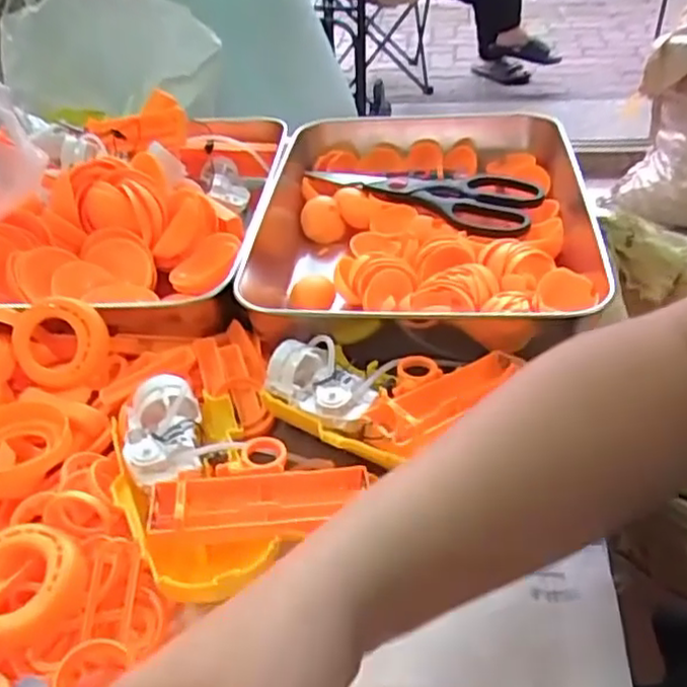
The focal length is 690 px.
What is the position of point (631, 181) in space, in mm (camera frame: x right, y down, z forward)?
(853, -478, 2029)

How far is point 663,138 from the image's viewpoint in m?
1.874

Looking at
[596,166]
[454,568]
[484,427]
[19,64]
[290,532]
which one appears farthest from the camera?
[596,166]

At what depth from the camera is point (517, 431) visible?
10.67 inches

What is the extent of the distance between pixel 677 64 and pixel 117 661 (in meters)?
1.962

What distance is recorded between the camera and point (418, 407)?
38.6 cm

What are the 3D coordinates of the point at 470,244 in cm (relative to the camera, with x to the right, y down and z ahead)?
(9.4, -7.3, 50.9)

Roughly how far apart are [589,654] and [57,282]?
0.406m

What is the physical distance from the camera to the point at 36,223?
511mm

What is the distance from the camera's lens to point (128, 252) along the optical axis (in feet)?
1.723

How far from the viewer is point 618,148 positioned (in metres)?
2.275

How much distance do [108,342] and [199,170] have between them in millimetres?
273

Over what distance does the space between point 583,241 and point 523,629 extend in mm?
307

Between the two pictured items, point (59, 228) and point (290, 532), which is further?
point (59, 228)

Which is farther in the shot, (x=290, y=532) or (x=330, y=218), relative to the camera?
(x=330, y=218)

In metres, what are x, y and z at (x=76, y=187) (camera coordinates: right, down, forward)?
(-0.208, -0.121, 0.534)

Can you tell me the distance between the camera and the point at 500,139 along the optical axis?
0.624 metres

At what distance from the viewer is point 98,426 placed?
1.343 feet

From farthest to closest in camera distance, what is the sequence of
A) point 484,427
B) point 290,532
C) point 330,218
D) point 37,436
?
1. point 330,218
2. point 37,436
3. point 290,532
4. point 484,427

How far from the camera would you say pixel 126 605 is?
324 millimetres

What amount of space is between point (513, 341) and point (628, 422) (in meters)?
0.154

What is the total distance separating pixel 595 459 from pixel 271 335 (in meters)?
0.236

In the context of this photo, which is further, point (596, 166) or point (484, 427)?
point (596, 166)
